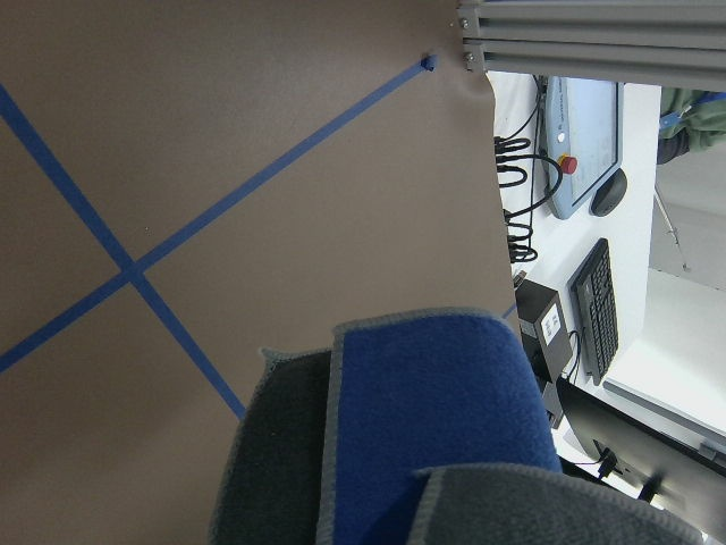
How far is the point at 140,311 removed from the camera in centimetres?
38.8

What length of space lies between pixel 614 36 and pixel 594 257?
2.677 feet

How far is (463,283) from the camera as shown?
0.670 m

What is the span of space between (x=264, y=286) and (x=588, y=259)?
0.900 m

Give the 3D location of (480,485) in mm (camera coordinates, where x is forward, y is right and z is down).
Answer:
(161, 36, 64)

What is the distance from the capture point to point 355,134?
0.471 metres

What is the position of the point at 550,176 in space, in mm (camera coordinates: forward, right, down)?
(891, 316, -167)

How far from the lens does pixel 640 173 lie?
1196mm

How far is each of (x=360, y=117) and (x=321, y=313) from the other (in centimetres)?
18.8

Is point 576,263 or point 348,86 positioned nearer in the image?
point 348,86

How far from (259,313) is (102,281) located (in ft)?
0.451

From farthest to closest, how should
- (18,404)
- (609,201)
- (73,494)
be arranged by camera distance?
1. (609,201)
2. (73,494)
3. (18,404)

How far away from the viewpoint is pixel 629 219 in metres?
1.244

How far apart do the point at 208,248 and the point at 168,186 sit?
5.8cm

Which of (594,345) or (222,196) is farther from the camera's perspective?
(594,345)

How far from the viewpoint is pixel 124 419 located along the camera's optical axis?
0.407m

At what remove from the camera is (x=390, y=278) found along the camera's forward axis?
1.869ft

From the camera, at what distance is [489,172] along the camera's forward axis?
62.9cm

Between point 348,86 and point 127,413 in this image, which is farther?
point 348,86

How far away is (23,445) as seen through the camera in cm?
36.2

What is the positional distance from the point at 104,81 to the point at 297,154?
0.156m

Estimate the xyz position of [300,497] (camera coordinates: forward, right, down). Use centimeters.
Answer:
(16.9, -2.0, 7.1)

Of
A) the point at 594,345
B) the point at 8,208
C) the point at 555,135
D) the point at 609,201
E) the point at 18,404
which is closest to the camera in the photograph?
the point at 8,208
